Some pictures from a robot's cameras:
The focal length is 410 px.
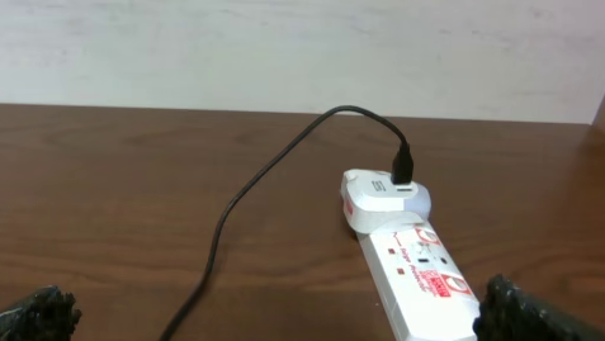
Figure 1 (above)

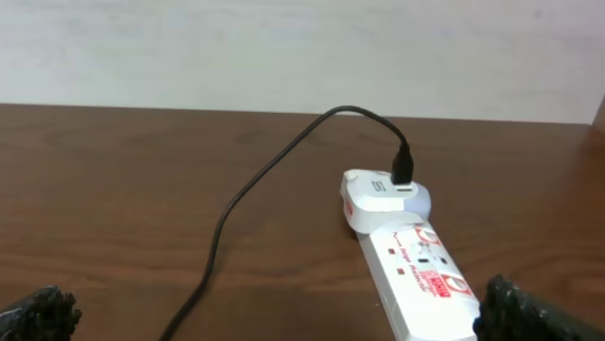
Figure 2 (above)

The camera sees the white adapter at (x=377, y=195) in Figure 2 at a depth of 0.347 m.
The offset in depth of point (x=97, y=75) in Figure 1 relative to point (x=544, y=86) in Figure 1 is -0.103 m.
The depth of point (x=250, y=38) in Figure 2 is 0.564 m.
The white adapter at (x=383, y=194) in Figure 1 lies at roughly 0.348 m from the camera.
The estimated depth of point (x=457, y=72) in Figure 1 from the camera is 0.632 m.
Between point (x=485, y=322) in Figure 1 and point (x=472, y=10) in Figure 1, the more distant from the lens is point (x=472, y=10) in Figure 1.
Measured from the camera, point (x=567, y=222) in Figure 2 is 0.442 m away.
